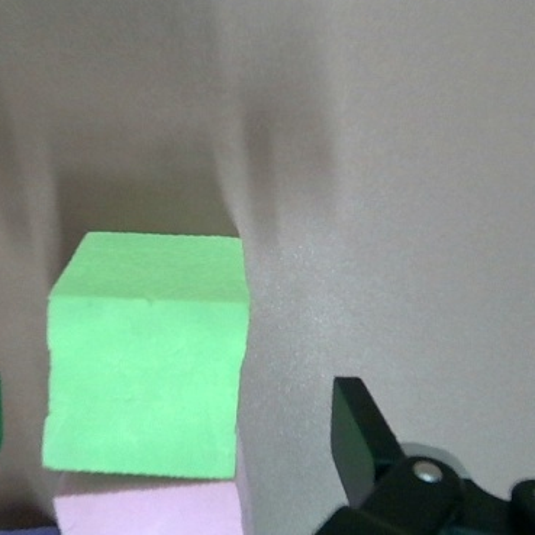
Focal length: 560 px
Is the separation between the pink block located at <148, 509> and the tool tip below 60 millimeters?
yes
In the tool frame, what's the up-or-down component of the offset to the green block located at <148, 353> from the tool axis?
up by 19 millimeters
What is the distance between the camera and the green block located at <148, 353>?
approximately 154 millimeters
